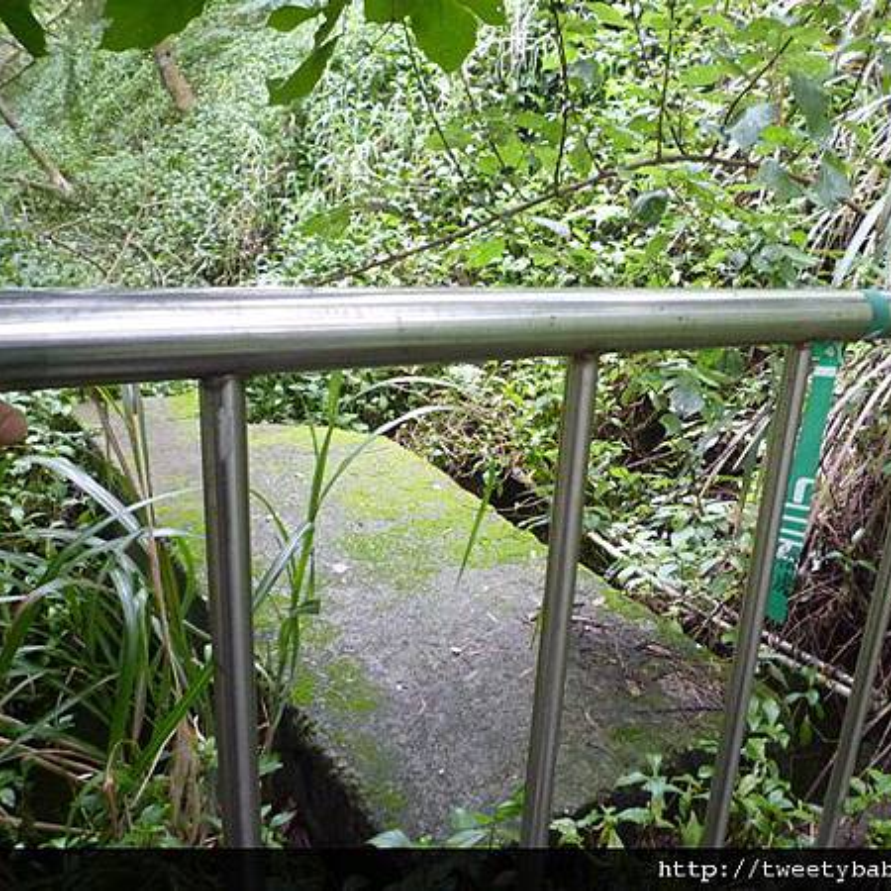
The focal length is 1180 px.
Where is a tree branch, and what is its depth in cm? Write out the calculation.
Position in the image: (529, 206)
Edges: (311, 282), (755, 163)
Apparent span = √((755 - 311)² + (282 - 163)²) = 460 px
Physical span ≈ 68.9 cm
Distance = focal length · physical span / apparent span = 1180 · 68.9 / 460 = 176.7 cm
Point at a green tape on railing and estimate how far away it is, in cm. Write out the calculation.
Position in the image: (802, 476)
Edges: (775, 620), (830, 343)
Apparent span = √((830 - 775)² + (620 - 343)²) = 282 px
Physical span ≈ 30.7 cm
Distance = focal length · physical span / apparent span = 1180 · 30.7 / 282 = 128.5 cm
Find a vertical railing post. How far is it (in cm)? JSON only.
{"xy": [884, 583], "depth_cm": 146.0}
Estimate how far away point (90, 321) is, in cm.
86.0
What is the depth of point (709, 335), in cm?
112.3
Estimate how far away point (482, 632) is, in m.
2.069
